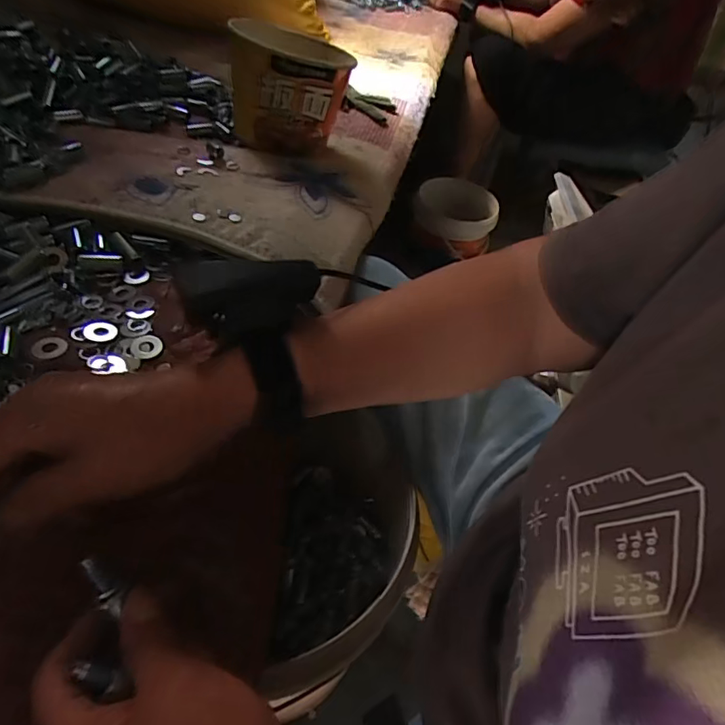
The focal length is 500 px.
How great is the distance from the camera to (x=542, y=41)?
1116 millimetres

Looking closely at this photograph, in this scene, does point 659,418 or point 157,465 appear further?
point 157,465

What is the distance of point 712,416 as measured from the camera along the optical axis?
0.183 metres

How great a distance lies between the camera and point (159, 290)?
0.409 metres

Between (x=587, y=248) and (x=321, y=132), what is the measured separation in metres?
0.432

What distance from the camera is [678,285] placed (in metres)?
0.219

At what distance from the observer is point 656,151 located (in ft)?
4.510

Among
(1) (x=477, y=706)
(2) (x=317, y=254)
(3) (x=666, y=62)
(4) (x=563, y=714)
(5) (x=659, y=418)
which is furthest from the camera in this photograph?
(3) (x=666, y=62)

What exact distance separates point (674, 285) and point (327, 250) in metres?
0.309

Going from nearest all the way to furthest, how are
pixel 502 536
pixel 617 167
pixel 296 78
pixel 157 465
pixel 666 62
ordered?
1. pixel 157 465
2. pixel 502 536
3. pixel 296 78
4. pixel 666 62
5. pixel 617 167

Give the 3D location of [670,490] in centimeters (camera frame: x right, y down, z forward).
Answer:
(11.6, 4.8, 18.6)

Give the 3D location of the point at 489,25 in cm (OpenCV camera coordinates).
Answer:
(29.9, -79.3, 119.0)

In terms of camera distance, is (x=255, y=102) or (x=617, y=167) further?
(x=617, y=167)

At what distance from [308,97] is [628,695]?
0.577 m

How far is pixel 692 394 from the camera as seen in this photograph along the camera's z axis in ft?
0.634

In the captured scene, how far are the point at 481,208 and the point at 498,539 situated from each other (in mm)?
1088

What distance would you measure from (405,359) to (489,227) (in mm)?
1025

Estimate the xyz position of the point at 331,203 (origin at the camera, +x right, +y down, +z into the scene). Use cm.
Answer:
(-3.2, -16.2, 51.6)

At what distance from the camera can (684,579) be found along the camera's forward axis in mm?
168

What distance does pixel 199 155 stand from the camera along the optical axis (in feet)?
1.828

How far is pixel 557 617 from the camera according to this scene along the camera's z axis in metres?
0.203

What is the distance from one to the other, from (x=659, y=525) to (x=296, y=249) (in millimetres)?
354

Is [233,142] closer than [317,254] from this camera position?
No
